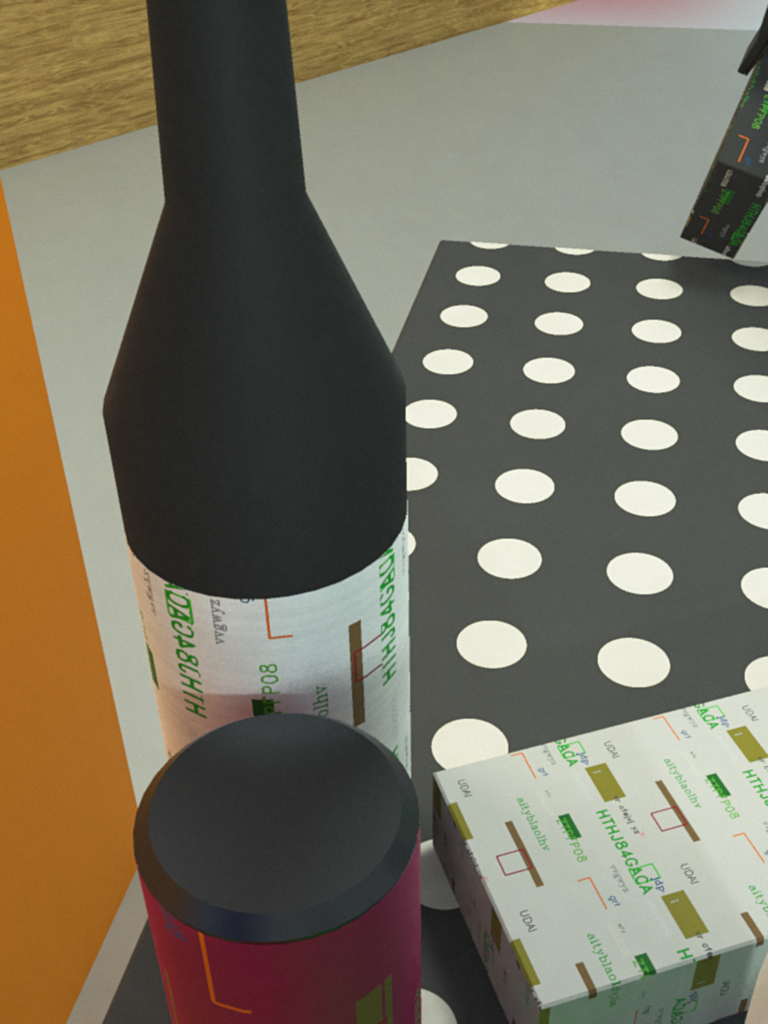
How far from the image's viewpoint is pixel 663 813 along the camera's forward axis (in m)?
0.377

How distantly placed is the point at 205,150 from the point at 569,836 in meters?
0.233

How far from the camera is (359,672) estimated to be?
31.9 cm

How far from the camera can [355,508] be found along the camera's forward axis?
0.288 metres

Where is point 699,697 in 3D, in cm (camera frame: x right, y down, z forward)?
(12.4, 7.3, 47.0)

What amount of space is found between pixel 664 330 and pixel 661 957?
1.493ft

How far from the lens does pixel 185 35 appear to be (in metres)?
0.237

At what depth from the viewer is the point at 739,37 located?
3.951 metres

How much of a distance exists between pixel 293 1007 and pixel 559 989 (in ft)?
0.315

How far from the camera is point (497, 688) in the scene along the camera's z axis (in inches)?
18.75

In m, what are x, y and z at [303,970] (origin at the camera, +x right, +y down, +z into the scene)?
(-0.017, 0.099, 0.257)

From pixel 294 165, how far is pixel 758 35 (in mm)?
550

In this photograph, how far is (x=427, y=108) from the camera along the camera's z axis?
3.430 meters

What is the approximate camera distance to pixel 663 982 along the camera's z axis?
337 mm

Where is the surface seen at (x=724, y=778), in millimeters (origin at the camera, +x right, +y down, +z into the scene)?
(110, 86, 388)

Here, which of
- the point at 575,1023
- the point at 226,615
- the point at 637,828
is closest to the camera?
the point at 226,615

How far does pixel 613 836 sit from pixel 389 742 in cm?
8.1

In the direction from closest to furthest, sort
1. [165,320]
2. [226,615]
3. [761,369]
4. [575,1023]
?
1. [165,320]
2. [226,615]
3. [575,1023]
4. [761,369]

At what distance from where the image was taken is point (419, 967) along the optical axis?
30.3 centimetres

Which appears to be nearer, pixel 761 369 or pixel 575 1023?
pixel 575 1023

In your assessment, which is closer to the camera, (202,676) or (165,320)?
(165,320)

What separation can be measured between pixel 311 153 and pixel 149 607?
300.3cm
